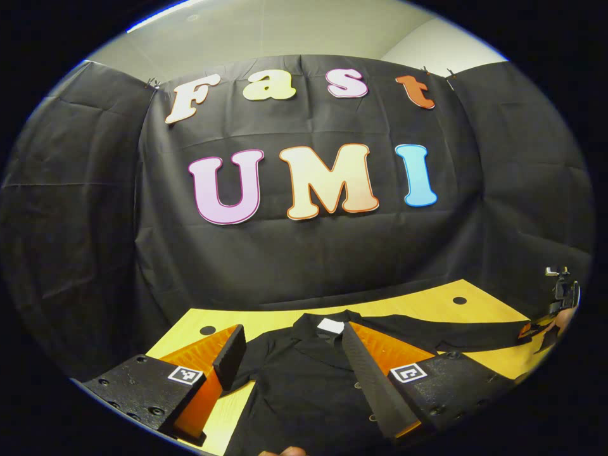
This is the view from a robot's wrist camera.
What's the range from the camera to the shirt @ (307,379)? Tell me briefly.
The shirt @ (307,379) sits about 27.9 centimetres away.
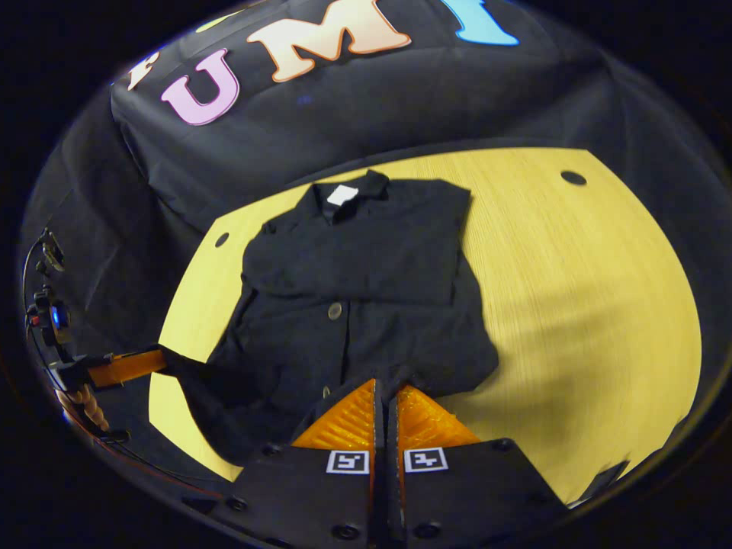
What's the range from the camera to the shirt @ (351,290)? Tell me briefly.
The shirt @ (351,290) sits about 34.0 centimetres away.
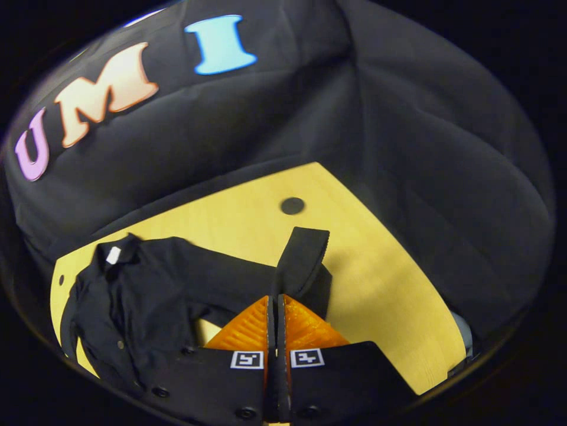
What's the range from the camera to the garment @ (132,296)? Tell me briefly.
The garment @ (132,296) sits about 25.6 centimetres away.
